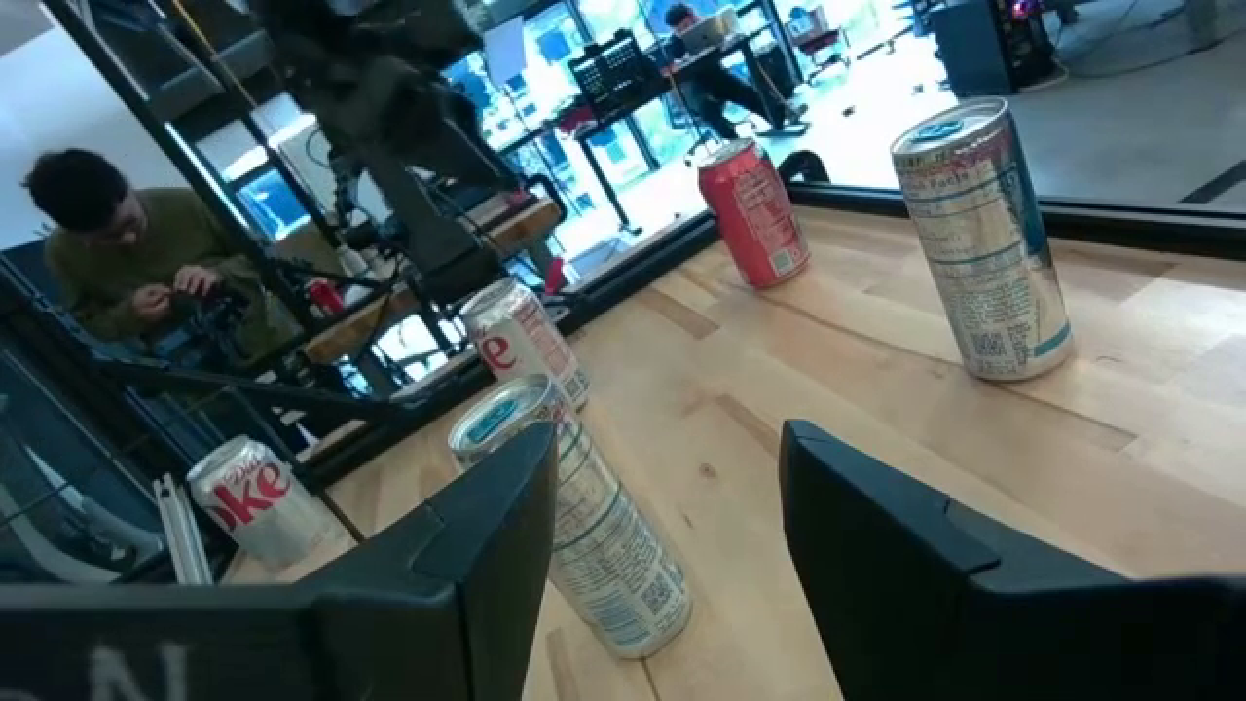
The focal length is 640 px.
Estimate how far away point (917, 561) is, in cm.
6.5
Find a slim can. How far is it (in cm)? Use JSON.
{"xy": [248, 493], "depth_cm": 49.5}
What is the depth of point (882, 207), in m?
0.59
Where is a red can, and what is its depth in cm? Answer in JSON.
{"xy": [742, 184], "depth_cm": 53.2}
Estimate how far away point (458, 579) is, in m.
0.06
